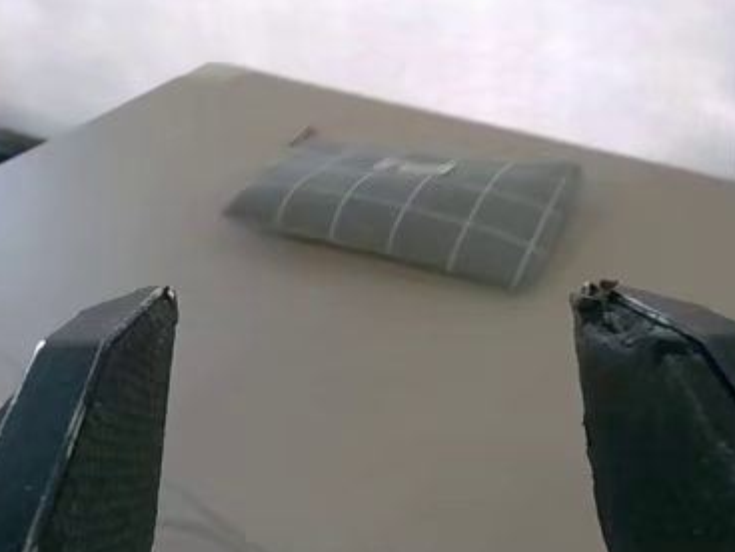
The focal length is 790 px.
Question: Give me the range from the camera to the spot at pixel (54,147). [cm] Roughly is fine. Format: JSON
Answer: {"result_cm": 72}

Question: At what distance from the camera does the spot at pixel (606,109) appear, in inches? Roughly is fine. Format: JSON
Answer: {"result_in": 30}

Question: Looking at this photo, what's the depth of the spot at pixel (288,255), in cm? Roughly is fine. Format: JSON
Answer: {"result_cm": 51}

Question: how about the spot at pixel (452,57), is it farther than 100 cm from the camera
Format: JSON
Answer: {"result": false}

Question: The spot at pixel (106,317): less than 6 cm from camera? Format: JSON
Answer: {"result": false}

